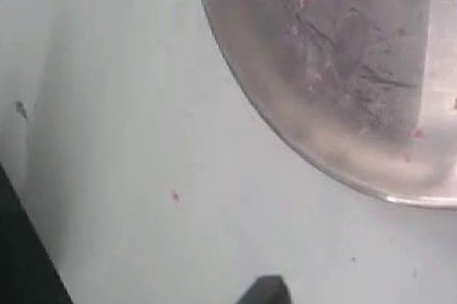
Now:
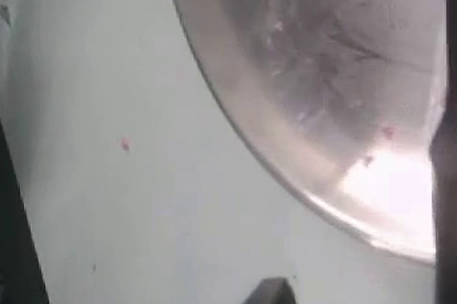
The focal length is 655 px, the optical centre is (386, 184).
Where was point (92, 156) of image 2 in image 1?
[138, 213]
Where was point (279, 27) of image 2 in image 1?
[318, 76]
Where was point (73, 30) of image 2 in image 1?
[104, 112]
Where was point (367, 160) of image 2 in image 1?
[406, 156]
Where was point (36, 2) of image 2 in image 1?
[57, 95]
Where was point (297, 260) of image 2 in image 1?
[353, 244]
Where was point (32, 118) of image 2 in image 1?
[63, 195]
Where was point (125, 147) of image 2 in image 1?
[174, 197]
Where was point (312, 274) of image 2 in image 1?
[367, 251]
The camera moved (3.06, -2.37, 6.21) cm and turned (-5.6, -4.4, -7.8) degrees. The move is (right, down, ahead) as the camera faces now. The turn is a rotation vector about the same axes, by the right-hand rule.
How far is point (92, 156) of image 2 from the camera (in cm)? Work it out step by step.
Match in image 1: (138, 213)
Lens distortion: small
With the camera's turn undone = (138, 213) rotated by (5.6, 4.4, 7.8) degrees = (196, 119)
Disparity in x = 196 - 92 = 104 px
Pixels from centre = 196 - 386 = -190 px
Depth = (focal length * move right - pixels from centre * move ahead) / disparity = (655 * 3.06 - (-190) * 6.21) / 104 = (2004.3 - (-1179.9)) / 104 = 3184.2 / 104 = 30.6 cm
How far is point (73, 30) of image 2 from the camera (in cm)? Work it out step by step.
Match in image 1: (104, 112)
Lens distortion: small
With the camera's turn undone = (104, 112) rotated by (5.6, 4.4, 7.8) degrees = (174, 15)
Disparity in x = 174 - 73 = 101 px
Pixels from centre = 174 - 386 = -212 px
Depth = (focal length * move right - pixels from centre * move ahead) / disparity = (655 * 3.06 - (-212) * 6.21) / 101 = (2004.3 - (-1316.52)) / 101 = 3320.82 / 101 = 32.9 cm
